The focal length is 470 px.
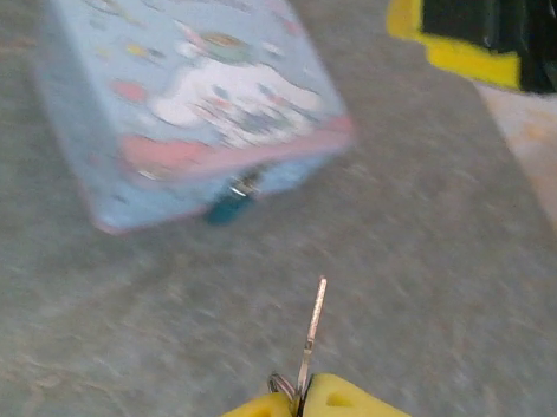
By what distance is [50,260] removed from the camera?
25.3 centimetres

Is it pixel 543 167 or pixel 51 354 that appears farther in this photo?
pixel 543 167

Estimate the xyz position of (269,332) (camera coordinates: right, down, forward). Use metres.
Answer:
(-0.006, 0.083, 0.308)

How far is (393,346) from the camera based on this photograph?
1.203 feet

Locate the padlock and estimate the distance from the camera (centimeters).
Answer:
(230, 203), 30.2 centimeters

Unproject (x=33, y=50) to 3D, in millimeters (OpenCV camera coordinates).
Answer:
(-156, -101, 305)

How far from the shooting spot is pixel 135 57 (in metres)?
0.249

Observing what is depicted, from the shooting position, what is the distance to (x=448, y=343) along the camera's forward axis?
1.332 feet

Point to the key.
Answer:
(313,325)

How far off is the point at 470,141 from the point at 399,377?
36.7cm

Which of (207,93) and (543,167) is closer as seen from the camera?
(207,93)

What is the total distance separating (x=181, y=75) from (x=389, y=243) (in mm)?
245

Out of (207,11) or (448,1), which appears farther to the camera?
(207,11)

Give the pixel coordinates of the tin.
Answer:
(186, 91)

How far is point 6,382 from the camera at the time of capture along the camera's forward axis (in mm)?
217

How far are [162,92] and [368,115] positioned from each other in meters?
0.292

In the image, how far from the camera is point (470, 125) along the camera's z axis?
2.045 ft

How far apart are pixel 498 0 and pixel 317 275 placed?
8.55 inches

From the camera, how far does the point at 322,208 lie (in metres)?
0.390

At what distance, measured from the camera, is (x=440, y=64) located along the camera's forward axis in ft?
1.019
